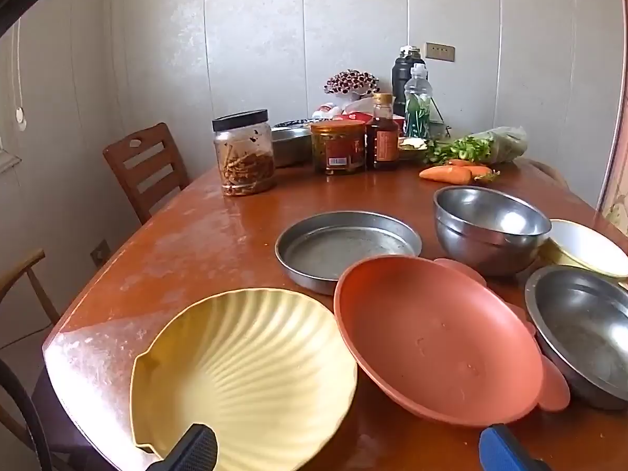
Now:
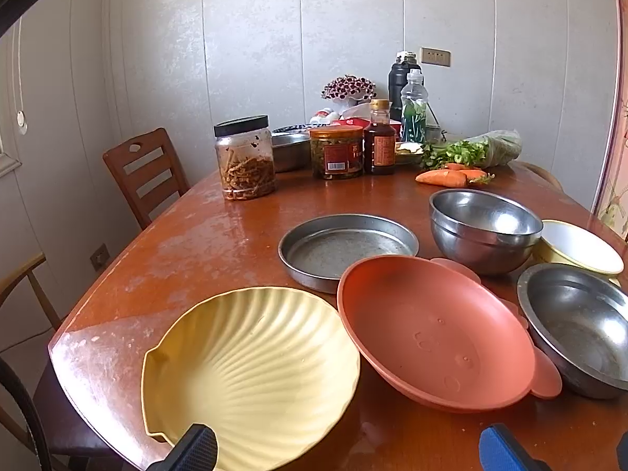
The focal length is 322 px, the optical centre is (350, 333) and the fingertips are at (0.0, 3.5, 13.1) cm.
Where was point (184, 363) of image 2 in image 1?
[176, 369]
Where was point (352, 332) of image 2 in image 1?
[349, 338]
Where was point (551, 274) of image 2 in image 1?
[560, 277]
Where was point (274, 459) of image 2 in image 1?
out of view
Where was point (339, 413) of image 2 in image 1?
[334, 427]
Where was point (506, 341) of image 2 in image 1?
[513, 348]
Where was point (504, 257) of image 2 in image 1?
[510, 258]
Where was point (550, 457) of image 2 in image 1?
[554, 463]
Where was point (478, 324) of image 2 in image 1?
[483, 329]
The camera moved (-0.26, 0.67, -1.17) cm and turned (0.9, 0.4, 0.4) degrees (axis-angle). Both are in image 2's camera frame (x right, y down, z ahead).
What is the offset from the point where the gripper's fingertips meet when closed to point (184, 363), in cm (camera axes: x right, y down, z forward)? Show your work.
Same point in image 1: (176, 369)
Lens distortion: noticeable, but triangulation still works here
Without the rotation = (176, 369) rotated by (-0.9, -0.4, -0.4) degrees = (173, 376)
Disparity in y = 376 - 363 = 13 px
Pixels from centre = 376 - 333 = 43 px
Depth = (focal length * move down - pixels from centre * move ahead) / disparity = (322 * 0.67 - 43 * (-1.17)) / 13 = (215.74 - (-50.31)) / 13 = 266.05 / 13 = 20.5 cm
Right of the camera: about -11.7 cm
Down from the camera: about 2.1 cm
Offset = (right, down, depth) - fingertips = (-11.7, 2.1, 20.5) - (0.0, 3.5, 13.1) = (-11.7, -1.4, 7.4) cm
Is that point where the fingertips would close? no
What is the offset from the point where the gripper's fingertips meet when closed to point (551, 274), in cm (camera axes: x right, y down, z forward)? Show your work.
Same point in image 1: (560, 277)
Lens distortion: too large to triangulate
Estimated depth: about 23.8 cm
Right of the camera: about 17.6 cm
Down from the camera: about -5.2 cm
Offset = (right, down, depth) - fingertips = (17.6, -5.2, 23.8) - (0.0, 3.5, 13.1) = (17.6, -8.7, 10.7) cm
Is that point where the fingertips would close? no
